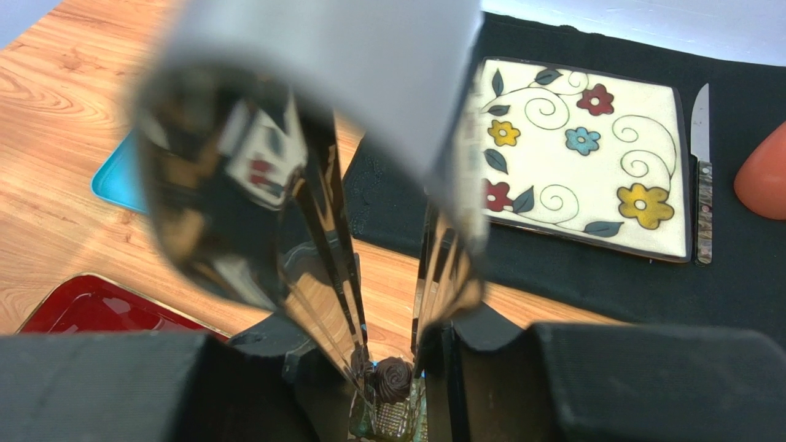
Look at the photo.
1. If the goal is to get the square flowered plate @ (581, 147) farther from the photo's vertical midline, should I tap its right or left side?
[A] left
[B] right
A
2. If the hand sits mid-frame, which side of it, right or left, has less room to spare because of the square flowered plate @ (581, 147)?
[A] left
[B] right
B
